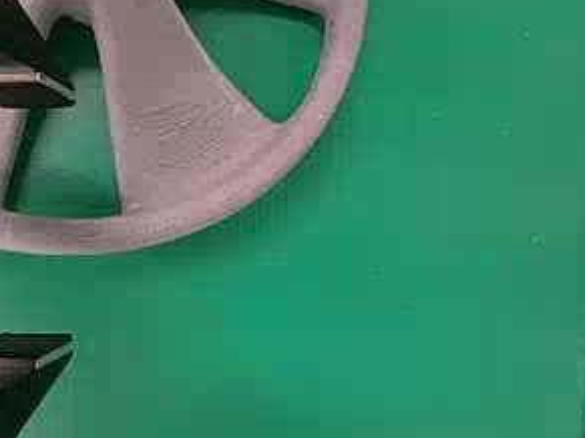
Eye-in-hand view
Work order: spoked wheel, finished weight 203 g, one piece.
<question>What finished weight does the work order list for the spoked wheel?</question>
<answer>203 g</answer>
<question>Which is more close to camera, the gray wheel at 169,125 or point 316,302?</question>
<answer>The gray wheel at 169,125.</answer>
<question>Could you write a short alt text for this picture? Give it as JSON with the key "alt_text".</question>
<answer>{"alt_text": "Part of a pale grey spoked wheel on a green surface, with two dark gripper jaws at the left edge"}</answer>
<question>Find the depth of point 282,31. Answer in cm.</question>
<answer>Around 25.4 centimetres.</answer>
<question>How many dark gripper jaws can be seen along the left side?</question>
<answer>There are two dark gripper jaws.</answer>
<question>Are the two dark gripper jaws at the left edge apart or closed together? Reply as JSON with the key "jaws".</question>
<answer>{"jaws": "apart"}</answer>
